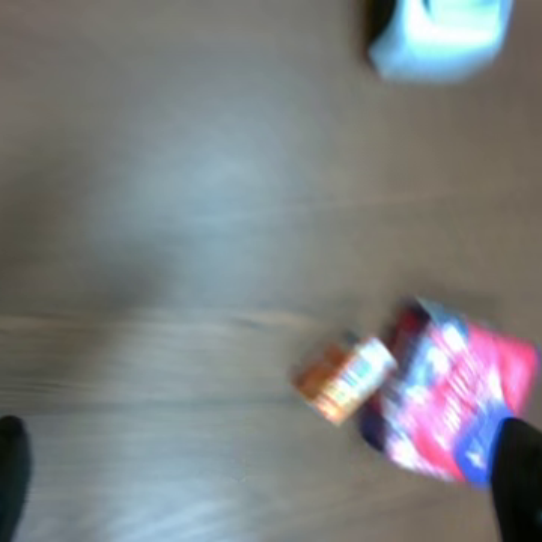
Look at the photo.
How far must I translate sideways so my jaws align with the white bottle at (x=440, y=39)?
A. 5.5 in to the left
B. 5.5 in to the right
B. 5.5 in to the right
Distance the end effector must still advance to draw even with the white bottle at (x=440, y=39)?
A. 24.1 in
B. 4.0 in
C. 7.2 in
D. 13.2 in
D. 13.2 in
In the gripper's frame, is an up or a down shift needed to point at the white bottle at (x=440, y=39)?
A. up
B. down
A. up
